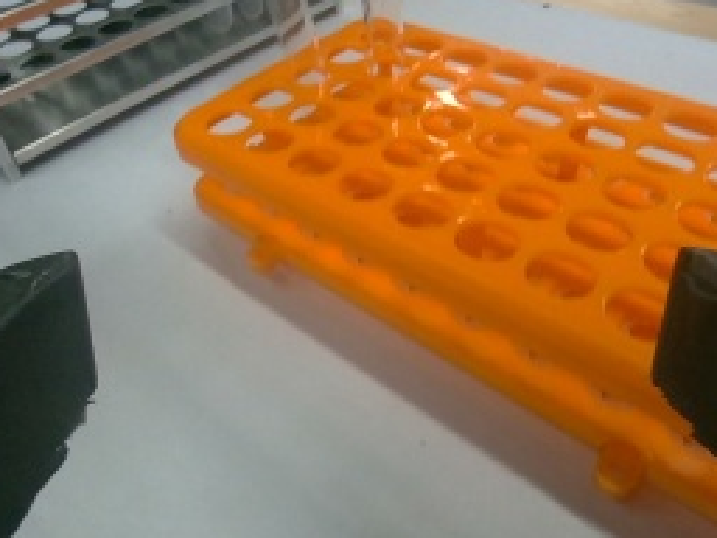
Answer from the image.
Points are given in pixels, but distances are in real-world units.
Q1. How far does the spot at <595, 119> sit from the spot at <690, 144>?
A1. 1.2 inches

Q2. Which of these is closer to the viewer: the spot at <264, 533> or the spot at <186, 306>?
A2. the spot at <264, 533>

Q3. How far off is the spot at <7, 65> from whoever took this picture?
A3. 11.0 inches

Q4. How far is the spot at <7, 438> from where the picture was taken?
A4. 2.7 inches

